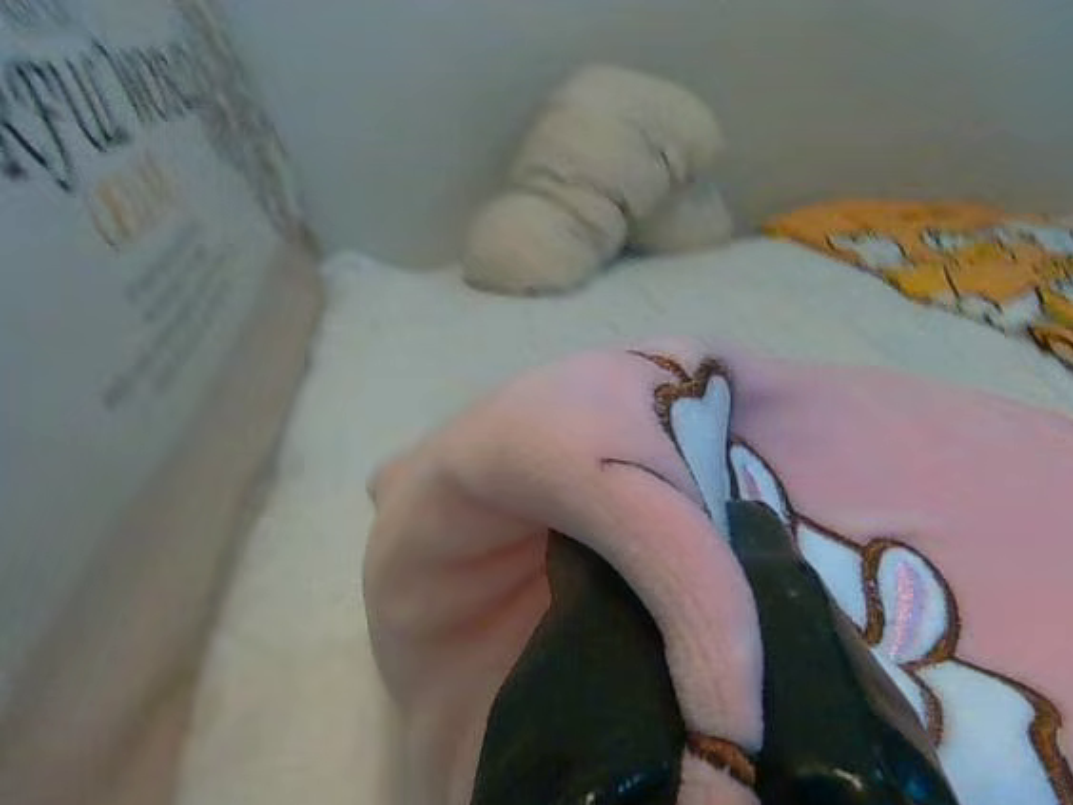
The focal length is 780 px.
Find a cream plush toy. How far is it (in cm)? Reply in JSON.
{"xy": [605, 179], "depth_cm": 106.7}
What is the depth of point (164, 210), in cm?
60.5
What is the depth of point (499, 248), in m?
1.017
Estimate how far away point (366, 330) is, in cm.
90.6
